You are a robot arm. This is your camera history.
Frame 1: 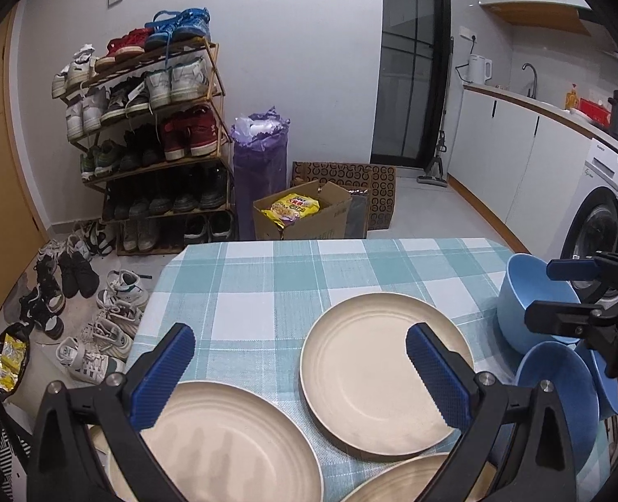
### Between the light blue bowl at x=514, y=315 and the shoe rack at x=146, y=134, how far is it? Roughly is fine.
46 in

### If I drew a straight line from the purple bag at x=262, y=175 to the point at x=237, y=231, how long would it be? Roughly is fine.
13 in

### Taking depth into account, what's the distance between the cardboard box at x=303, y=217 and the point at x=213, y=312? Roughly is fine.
21 in

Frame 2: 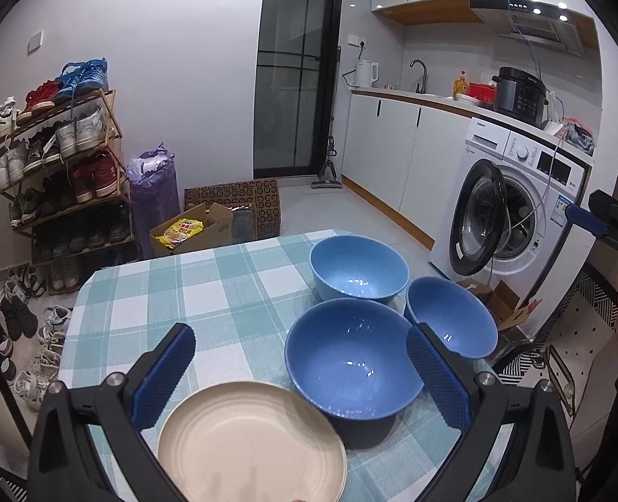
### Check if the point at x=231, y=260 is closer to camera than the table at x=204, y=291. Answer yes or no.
no

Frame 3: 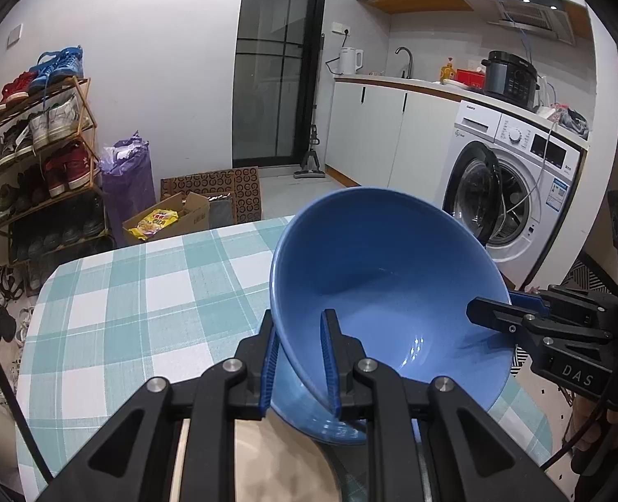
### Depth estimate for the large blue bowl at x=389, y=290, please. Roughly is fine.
8 in

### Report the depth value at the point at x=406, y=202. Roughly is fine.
7 in

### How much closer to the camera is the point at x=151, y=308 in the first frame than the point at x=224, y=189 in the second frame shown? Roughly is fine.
35 in

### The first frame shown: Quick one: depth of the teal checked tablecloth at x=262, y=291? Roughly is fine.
13 in

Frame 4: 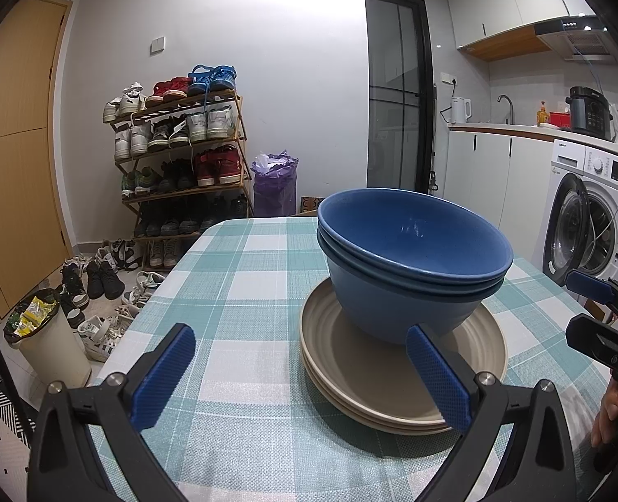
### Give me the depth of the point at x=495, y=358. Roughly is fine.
7 in

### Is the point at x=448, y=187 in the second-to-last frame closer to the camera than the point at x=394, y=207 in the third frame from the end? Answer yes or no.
yes

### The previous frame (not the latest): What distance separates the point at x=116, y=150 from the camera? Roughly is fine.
26 in

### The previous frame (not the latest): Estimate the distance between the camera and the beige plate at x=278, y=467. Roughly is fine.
7 in

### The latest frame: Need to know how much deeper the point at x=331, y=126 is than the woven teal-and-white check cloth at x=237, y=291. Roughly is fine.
35 in

